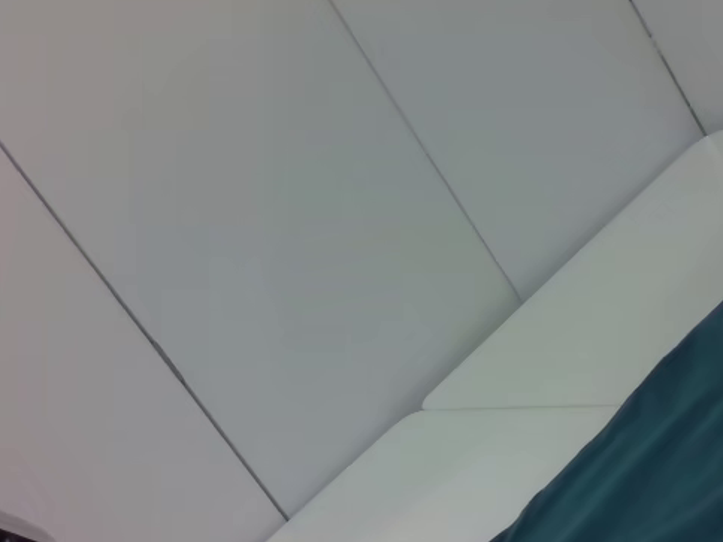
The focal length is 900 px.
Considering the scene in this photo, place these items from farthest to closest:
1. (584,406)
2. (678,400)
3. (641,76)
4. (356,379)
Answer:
1. (641,76)
2. (356,379)
3. (584,406)
4. (678,400)

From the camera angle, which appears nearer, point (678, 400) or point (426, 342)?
point (678, 400)

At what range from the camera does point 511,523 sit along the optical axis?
2.073 feet

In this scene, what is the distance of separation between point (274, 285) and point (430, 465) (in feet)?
0.843

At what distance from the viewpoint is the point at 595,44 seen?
1.143 metres

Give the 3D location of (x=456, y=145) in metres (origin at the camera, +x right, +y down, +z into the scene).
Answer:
(0.110, -0.146, 1.052)

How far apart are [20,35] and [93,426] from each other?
0.363 meters

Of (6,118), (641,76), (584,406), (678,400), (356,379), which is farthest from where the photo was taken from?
(641,76)

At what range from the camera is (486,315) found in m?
1.055

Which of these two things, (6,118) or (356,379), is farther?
(356,379)

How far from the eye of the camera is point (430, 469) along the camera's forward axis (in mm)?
810

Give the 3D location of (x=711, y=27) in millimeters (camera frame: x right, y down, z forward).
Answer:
(427, -297, 1102)

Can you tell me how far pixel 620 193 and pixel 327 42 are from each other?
0.429m

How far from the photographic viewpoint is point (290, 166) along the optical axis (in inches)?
37.85

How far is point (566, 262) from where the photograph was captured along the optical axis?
3.641ft

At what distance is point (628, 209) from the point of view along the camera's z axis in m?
1.127

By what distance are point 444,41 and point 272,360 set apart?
0.419 metres

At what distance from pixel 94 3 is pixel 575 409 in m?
0.581

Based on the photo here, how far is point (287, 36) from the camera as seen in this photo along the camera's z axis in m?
0.966

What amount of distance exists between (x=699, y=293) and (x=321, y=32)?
0.481 metres

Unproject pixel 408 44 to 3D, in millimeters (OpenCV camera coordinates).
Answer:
(53, -256, 1030)

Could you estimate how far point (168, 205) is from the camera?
90.2 cm

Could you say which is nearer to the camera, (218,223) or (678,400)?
(678,400)
